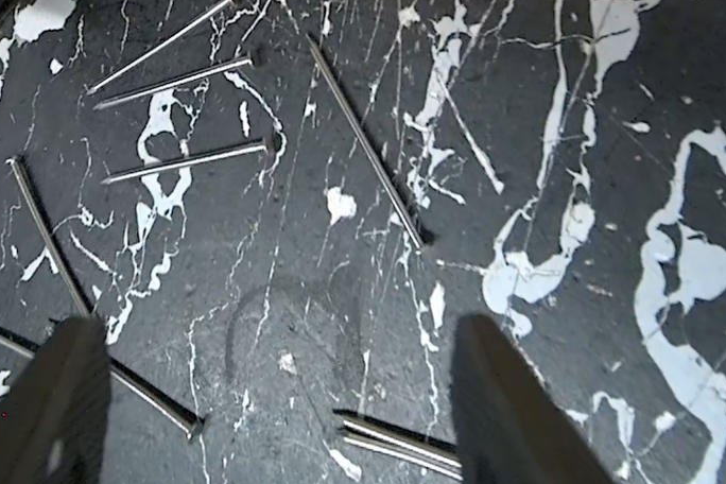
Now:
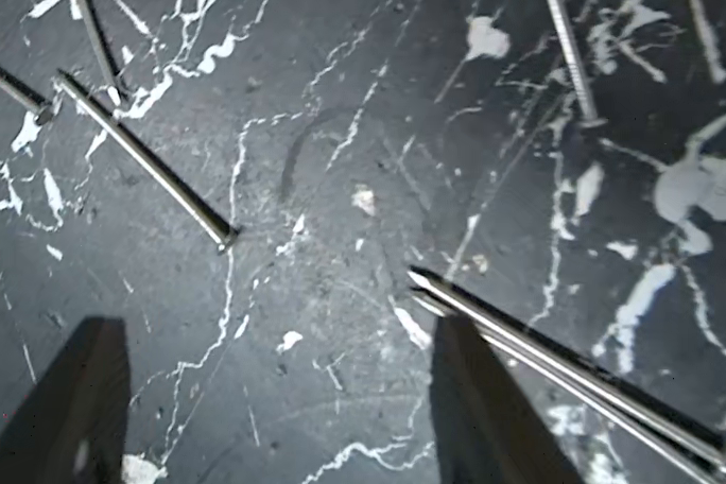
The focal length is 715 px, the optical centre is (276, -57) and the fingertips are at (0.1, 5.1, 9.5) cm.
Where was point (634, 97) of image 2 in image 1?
[448, 220]
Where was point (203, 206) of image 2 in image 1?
[173, 404]
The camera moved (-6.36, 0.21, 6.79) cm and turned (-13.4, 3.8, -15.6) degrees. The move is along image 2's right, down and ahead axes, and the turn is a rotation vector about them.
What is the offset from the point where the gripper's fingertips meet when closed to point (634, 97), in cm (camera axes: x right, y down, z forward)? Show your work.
In image 1: (448, 220)
Lens distortion: small
Without the rotation = (448, 220) rotated by (13.4, -3.8, 15.6) degrees = (337, 67)
Shift in x = 337 - 634 = -297 px
Pixels from centre = 337 - 276 = 61 px
Depth = (focal length · move right - pixels from centre · move ahead) / shift = (715 · (-6.36) - 61 · 6.79) / (-297) = (-4547.4 - 414.19) / (-297) = -4961.59 / (-297) = 16.7 cm
Right of the camera ≈ 8.4 cm
Down from the camera ≈ 3.4 cm
Offset = (right, down, depth) - fingertips = (8.4, 3.4, 16.7) - (0.1, 5.1, 9.5) = (8.3, -1.7, 7.2) cm
Would closing now pinch that exact spot? no
